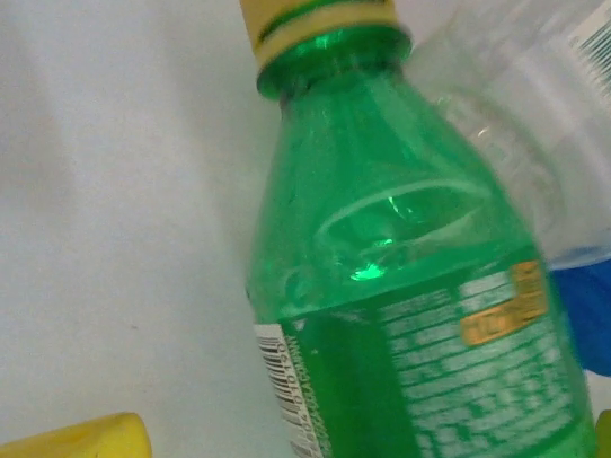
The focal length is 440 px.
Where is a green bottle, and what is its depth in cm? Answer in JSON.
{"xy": [407, 361], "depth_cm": 6.3}
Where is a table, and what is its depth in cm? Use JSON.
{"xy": [113, 227], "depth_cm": 10.5}
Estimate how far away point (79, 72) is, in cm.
10.3
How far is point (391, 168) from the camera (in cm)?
6.6
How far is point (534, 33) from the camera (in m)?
0.071
